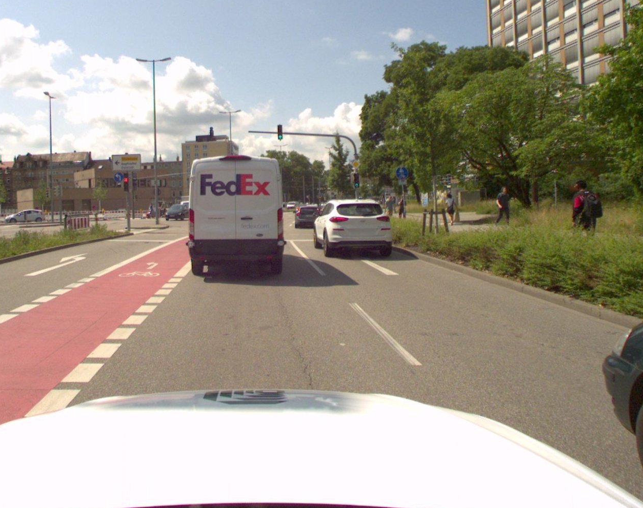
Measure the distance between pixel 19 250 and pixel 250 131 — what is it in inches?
640

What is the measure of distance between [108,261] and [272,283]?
19.1 ft

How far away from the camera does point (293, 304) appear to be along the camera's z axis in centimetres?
766

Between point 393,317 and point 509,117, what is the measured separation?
26.4m

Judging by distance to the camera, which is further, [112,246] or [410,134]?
[112,246]

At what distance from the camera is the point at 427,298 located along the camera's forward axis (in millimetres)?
8423

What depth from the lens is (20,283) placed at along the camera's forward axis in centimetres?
910

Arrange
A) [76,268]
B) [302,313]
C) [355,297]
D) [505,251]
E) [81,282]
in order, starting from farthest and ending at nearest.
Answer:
[76,268] → [505,251] → [81,282] → [355,297] → [302,313]

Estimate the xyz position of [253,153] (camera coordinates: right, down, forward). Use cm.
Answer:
(-142, -203, 995)

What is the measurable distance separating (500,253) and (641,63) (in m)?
7.18

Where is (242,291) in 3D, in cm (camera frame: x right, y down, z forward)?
(-144, 65, 882)

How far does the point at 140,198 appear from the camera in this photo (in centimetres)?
7557

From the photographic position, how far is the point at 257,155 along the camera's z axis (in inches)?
390

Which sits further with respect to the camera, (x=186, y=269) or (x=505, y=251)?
(x=186, y=269)

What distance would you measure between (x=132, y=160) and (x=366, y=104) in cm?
4635

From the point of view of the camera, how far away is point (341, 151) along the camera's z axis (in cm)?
3712

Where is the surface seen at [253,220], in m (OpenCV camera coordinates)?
(-1.41, -0.66, 9.81)

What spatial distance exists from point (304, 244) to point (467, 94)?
14.3 m

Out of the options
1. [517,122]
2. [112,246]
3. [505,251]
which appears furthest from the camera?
[517,122]

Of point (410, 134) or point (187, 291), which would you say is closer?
point (187, 291)

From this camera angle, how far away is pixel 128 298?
7908mm

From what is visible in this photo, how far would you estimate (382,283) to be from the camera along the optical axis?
10.0 metres

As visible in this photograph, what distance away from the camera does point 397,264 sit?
41.6 feet
